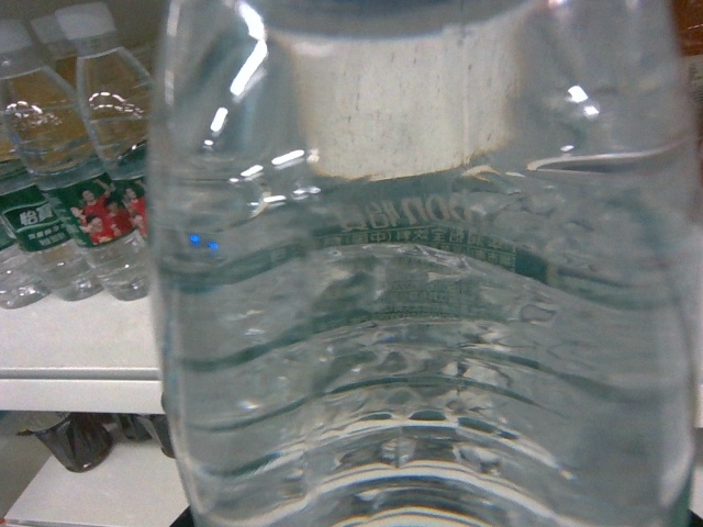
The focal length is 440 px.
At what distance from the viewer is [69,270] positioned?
41.4 cm

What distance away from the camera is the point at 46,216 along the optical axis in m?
0.380

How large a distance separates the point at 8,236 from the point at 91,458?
1.230 ft

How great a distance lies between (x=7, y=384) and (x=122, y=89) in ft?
0.851

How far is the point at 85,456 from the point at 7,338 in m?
0.301

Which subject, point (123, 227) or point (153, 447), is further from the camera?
point (153, 447)

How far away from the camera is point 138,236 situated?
389mm

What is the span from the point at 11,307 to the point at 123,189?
0.224 m

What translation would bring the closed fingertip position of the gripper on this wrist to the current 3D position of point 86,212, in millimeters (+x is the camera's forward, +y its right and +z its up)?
(252, -231, 72)

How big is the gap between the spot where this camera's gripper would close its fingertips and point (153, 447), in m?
0.663

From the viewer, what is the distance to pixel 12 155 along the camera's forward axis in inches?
13.72

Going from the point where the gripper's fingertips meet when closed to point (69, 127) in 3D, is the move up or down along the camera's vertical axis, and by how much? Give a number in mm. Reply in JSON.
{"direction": "up", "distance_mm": 132}

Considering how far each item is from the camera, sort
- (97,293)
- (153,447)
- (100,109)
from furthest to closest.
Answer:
1. (153,447)
2. (97,293)
3. (100,109)

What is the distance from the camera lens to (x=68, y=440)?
1.944ft

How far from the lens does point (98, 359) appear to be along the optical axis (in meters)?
0.353

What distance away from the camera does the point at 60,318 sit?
0.412m

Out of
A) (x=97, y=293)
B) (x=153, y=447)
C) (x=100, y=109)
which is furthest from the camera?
(x=153, y=447)

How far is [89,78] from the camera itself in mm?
317

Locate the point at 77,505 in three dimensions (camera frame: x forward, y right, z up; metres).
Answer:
(0.585, -0.379, -0.313)

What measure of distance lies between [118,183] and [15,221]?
0.394 feet

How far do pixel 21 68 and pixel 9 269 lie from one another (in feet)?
0.653

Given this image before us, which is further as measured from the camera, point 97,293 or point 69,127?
point 97,293

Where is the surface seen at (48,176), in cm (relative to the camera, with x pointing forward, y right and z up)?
(33.7, -24.1, 7.5)

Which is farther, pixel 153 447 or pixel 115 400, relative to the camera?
pixel 153 447

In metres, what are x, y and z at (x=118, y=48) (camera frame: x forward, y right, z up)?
(0.308, -0.171, 0.159)

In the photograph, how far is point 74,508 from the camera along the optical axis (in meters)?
0.582
